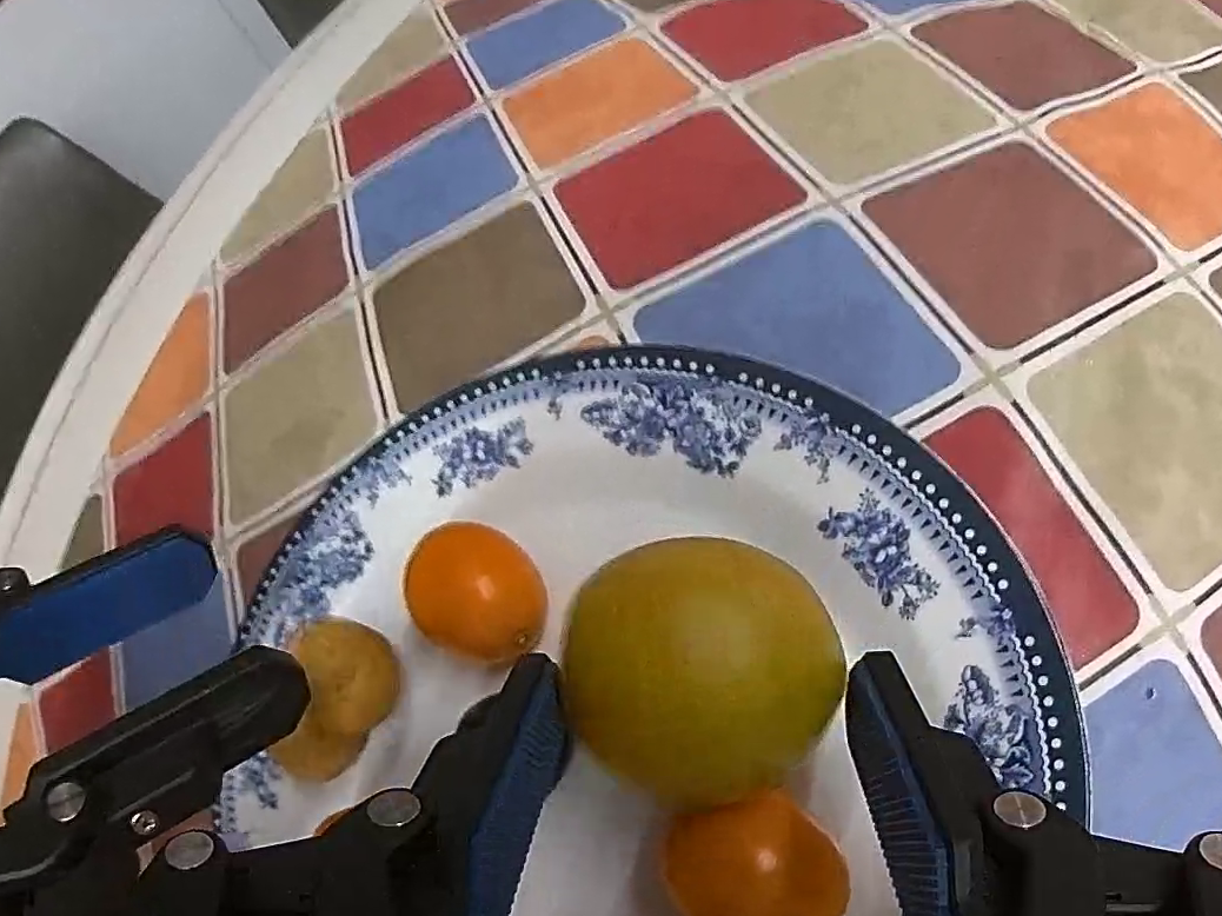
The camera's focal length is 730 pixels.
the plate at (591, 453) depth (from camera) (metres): 0.180
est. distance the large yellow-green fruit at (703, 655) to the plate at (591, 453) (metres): 0.087
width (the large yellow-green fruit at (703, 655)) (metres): 0.045
